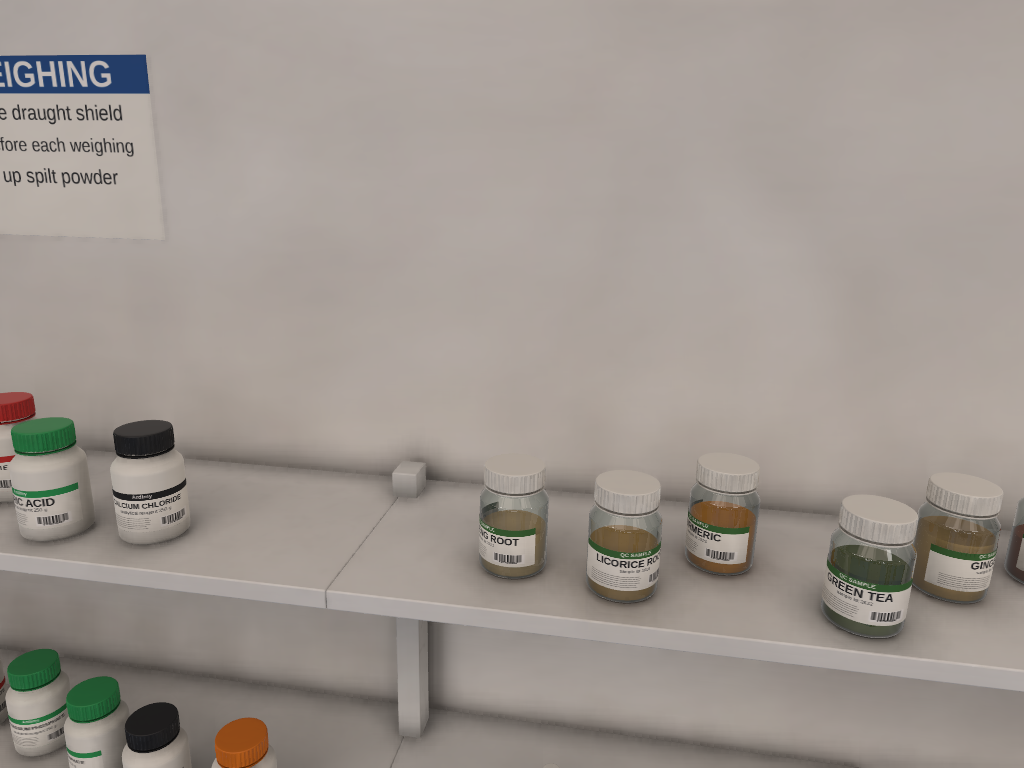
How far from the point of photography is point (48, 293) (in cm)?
94.0

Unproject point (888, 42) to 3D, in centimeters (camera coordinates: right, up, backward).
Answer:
(36.7, 33.3, -71.0)

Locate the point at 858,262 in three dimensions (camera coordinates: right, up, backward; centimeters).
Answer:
(36.5, 12.8, -76.6)

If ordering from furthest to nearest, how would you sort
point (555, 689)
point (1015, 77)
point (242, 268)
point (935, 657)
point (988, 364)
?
point (555, 689) > point (242, 268) > point (988, 364) > point (1015, 77) > point (935, 657)

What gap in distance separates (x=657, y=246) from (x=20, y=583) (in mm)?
1030

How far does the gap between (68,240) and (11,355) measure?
19.1 centimetres

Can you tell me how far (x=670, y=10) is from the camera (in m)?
0.735

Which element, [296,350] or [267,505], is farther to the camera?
[296,350]

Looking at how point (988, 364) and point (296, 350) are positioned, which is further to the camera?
point (296, 350)

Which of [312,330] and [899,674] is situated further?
[312,330]

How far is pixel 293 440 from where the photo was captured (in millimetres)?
936

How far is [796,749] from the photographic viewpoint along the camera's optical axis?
0.930m

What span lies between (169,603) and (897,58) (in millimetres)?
1120

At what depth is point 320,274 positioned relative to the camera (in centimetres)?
87.1

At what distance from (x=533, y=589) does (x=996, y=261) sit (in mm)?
575

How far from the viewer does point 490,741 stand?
37.32 inches

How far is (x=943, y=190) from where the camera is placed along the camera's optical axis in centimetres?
73.5

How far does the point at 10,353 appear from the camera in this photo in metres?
0.974

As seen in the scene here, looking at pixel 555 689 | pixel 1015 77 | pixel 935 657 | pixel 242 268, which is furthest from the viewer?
pixel 555 689

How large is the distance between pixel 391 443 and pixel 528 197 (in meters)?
0.345

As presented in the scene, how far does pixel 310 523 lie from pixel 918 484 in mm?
676

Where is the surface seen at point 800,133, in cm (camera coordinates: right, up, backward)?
(29.5, 25.6, -74.4)

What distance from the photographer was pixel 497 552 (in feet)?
2.236
